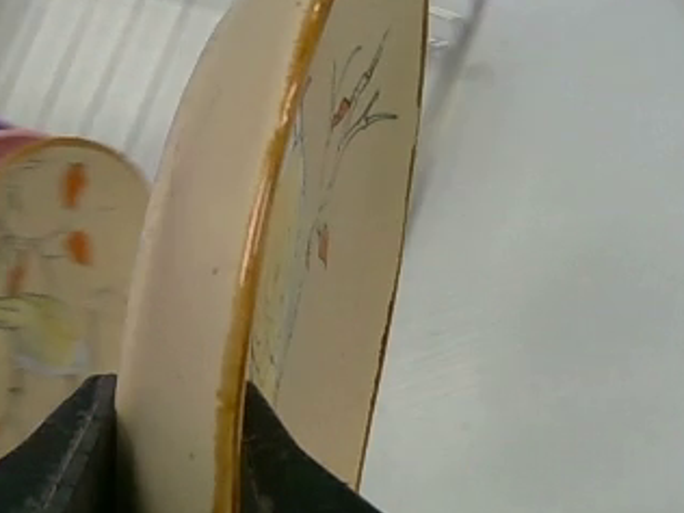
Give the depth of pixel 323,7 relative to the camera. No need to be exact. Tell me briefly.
Approximately 110 millimeters.
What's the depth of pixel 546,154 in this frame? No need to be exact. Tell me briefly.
Around 509 millimeters.
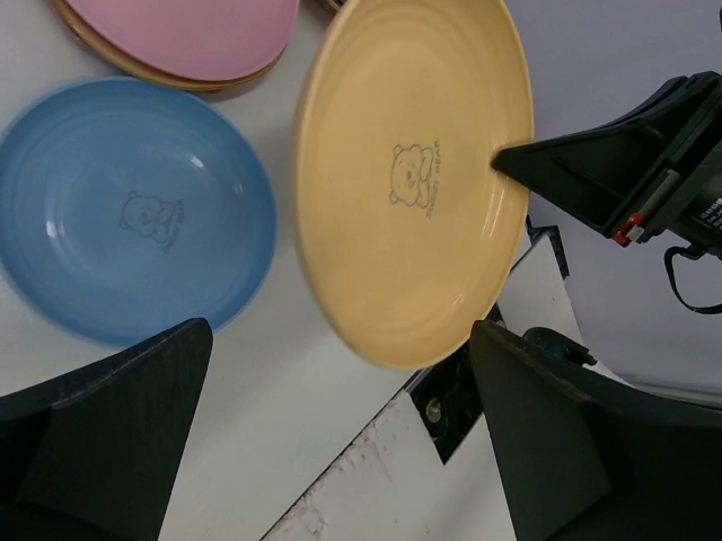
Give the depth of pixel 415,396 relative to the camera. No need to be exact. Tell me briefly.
Approximately 516 millimeters.
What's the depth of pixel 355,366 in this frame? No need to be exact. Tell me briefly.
Around 464 millimeters.
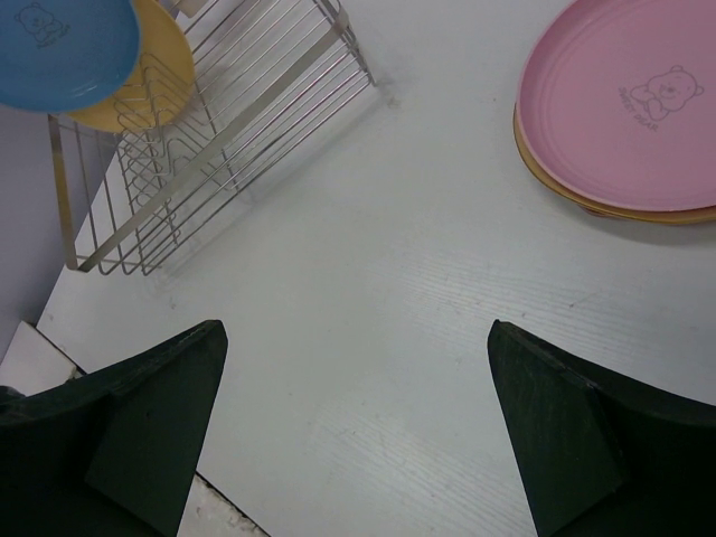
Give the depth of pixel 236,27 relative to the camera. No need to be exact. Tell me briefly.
Approximately 620 millimeters.
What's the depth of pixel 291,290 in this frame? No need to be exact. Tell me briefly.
Around 460 millimeters.
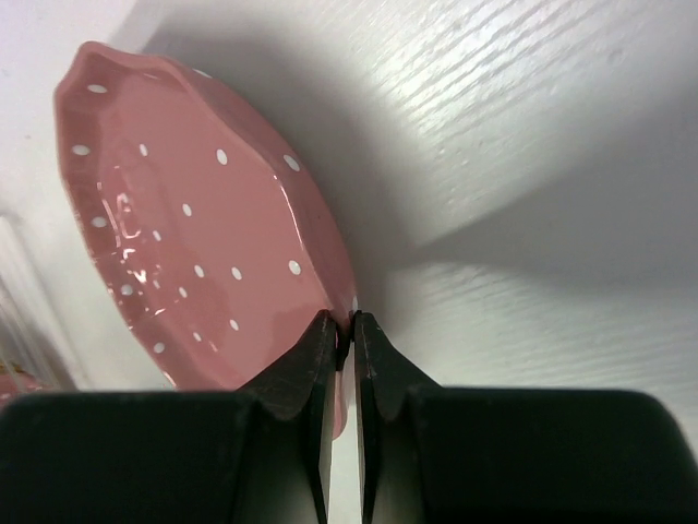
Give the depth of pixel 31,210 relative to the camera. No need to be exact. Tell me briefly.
Approximately 324 millimeters.
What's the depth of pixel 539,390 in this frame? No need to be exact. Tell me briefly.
Around 34 millimeters.
